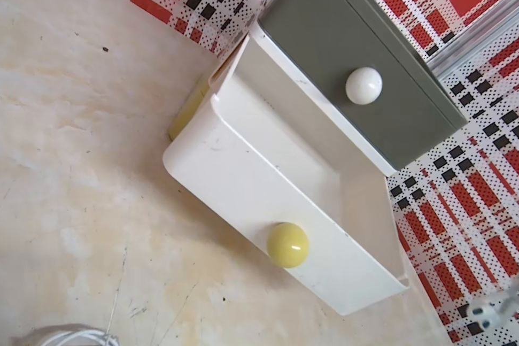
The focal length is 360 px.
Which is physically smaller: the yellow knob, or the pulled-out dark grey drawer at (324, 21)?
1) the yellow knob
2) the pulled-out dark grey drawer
1) the yellow knob
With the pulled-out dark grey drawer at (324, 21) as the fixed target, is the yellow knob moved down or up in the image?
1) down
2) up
2) up
